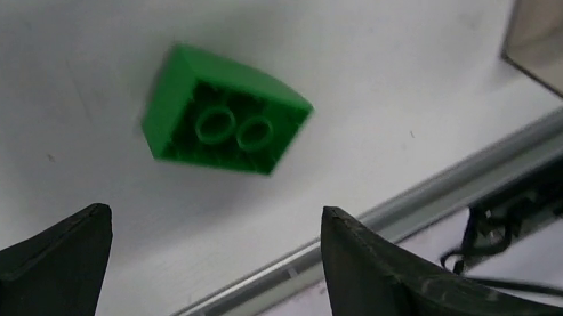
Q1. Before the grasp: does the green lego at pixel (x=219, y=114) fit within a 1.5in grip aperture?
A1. no

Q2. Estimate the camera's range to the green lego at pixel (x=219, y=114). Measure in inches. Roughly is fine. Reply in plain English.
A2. Relative to the camera, the green lego at pixel (x=219, y=114) sits at a depth of 6in.

